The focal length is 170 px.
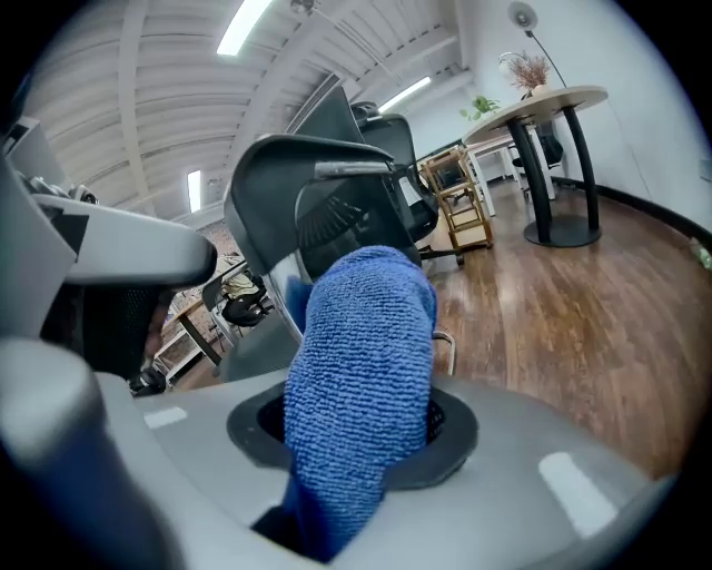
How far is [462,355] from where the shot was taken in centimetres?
51.0

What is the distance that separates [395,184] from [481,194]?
2.420 m

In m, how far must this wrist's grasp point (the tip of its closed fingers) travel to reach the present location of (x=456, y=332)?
0.687

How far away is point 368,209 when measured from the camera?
0.377m

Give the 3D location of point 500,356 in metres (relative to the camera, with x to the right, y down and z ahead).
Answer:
(0.487, 0.251, 0.418)

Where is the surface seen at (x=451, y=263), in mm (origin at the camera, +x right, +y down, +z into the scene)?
(717, -125, 1109)

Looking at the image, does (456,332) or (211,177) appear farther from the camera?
(211,177)

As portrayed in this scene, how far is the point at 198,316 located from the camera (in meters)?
2.794

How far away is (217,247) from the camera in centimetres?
332.2

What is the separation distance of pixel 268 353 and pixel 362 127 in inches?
40.24

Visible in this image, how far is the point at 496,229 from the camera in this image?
1145mm

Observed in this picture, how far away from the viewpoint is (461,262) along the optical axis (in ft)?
3.329

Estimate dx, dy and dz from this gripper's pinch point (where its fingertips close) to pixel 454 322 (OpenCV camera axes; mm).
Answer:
(458, 131, 555)

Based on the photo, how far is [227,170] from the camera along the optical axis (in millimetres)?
2615

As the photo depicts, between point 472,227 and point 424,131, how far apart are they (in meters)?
4.226

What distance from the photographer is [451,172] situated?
8.564 ft

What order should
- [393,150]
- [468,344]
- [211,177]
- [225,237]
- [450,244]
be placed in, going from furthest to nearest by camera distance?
[225,237]
[211,177]
[450,244]
[393,150]
[468,344]

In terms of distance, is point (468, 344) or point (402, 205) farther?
point (402, 205)

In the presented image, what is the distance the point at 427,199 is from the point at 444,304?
592 mm

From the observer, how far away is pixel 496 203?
1729 mm

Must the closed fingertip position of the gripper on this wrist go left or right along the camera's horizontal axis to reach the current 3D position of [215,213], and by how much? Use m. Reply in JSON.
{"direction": "left", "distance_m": 3.274}

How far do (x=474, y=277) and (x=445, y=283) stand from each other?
17.3cm

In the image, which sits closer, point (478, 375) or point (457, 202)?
point (478, 375)

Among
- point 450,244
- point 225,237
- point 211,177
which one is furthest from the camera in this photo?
point 225,237

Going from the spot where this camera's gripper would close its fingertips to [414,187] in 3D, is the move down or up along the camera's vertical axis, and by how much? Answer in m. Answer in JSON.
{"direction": "up", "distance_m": 0.568}

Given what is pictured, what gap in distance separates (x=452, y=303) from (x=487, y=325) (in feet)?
0.767

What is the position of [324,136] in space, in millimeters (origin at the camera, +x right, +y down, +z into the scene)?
(-80, -415, 393)
